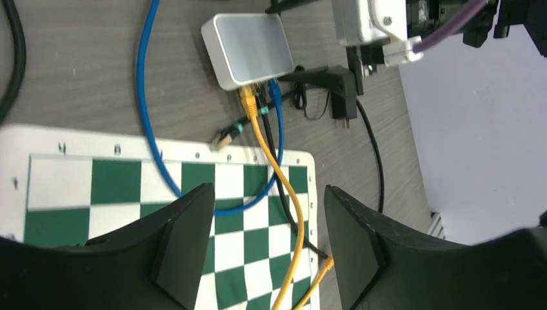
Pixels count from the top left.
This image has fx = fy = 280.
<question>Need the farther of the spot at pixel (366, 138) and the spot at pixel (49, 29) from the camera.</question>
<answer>The spot at pixel (366, 138) is the more distant one.</answer>
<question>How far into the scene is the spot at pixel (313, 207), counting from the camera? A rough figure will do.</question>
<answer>Looks like 0.40 m.</answer>
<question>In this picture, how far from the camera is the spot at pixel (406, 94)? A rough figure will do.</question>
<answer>It's roughly 0.69 m from the lens.</answer>
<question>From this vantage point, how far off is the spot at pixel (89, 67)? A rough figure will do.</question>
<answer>Depth: 0.22 m.</answer>
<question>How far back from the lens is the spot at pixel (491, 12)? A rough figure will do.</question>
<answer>I'd estimate 0.24 m.</answer>
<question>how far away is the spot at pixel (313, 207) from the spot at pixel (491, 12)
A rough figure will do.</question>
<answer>It comes to 0.28 m.</answer>
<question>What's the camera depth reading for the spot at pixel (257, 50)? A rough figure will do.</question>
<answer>The camera is 0.30 m from the spot at pixel (257, 50).</answer>
